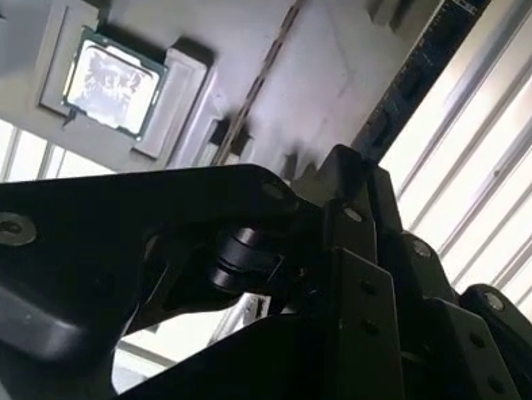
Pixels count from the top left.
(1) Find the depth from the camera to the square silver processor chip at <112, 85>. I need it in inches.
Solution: 9 inches
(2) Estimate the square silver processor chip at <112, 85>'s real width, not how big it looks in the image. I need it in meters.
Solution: 0.04 meters
